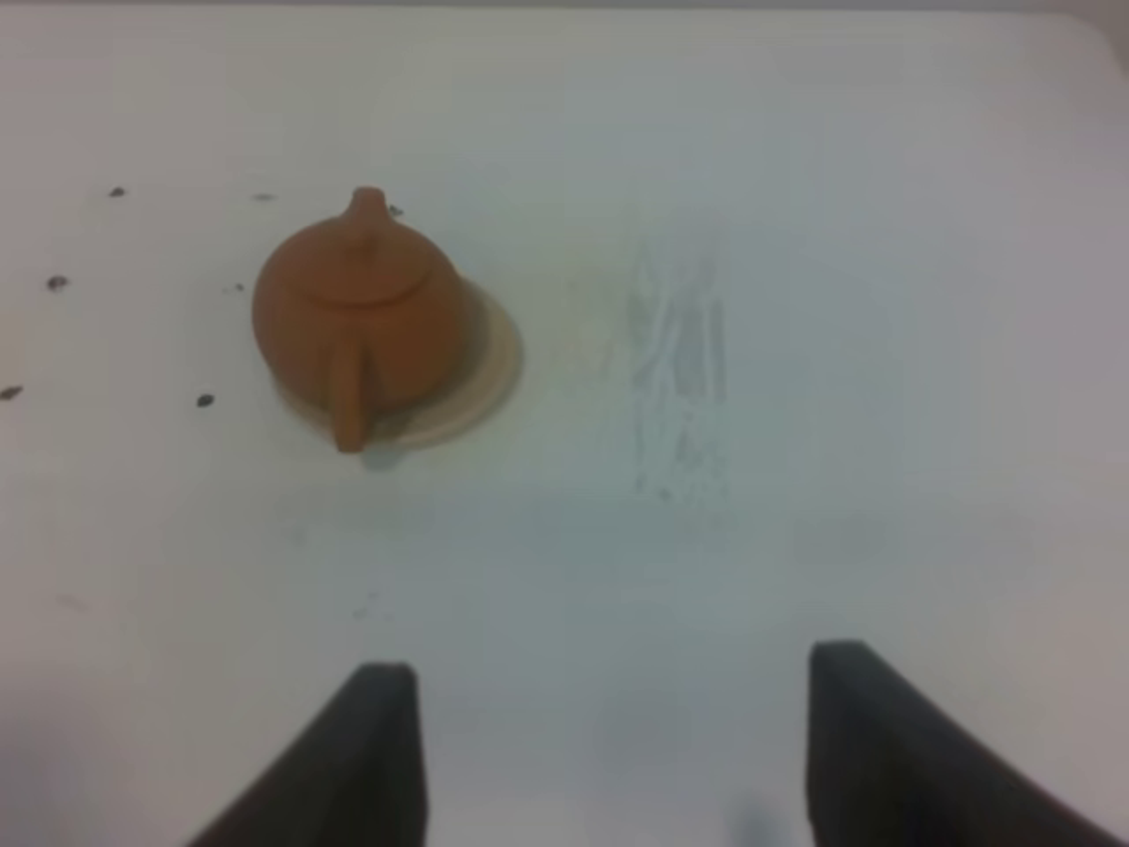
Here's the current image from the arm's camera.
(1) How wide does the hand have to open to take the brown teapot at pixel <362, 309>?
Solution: Approx. 8.3 centimeters.
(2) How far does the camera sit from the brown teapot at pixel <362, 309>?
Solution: Approx. 41.5 centimeters.
